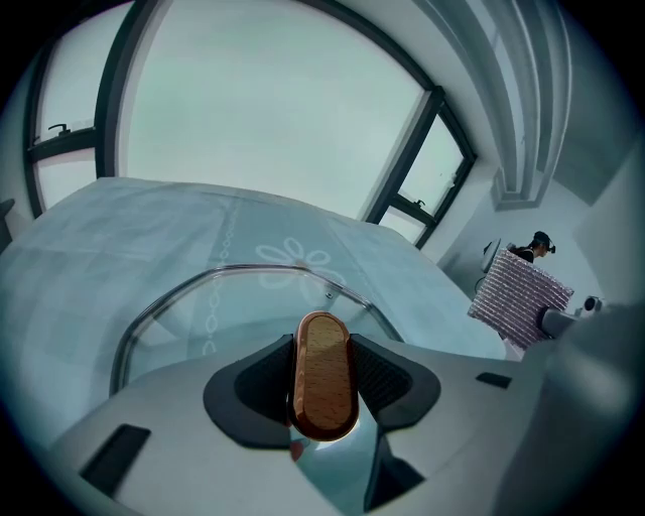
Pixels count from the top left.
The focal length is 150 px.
Prompt: Please determine whether the surface at (308,230) is closer to the camera than the surface at (275,239). True or false?
Response: false

Prompt: How far would I have to move to get from the surface at (360,199) to the surface at (295,136) in a straight line?
Response: about 60.0 cm

Prompt: Please estimate how far the surface at (447,268) lies from the surface at (308,230).
Response: about 213.5 cm

Prompt: How far is the surface at (458,323) from me, looking through this camera?
Response: about 30.3 cm

Prompt: Checking: how far is the surface at (360,199) from my camera right now?
Response: about 104.4 cm

Prompt: Depth-wise, which is further back, the surface at (295,136) or the surface at (447,268)?
Response: the surface at (447,268)

